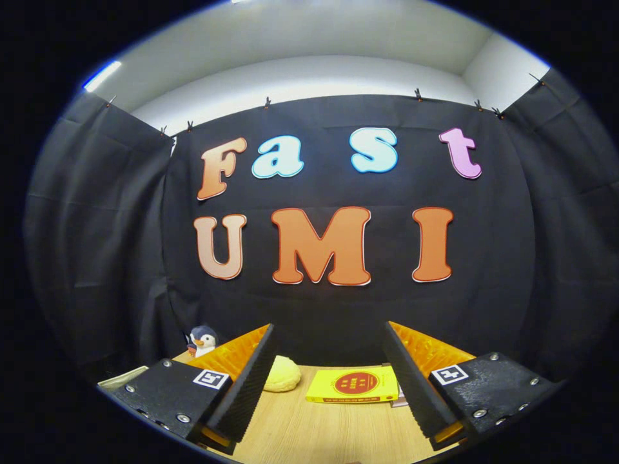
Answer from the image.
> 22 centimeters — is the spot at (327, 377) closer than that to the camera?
no
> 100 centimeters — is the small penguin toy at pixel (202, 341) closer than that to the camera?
yes
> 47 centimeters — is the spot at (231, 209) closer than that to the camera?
no
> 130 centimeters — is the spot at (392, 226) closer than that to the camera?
yes
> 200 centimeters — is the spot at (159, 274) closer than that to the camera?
yes
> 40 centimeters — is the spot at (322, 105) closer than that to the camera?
no
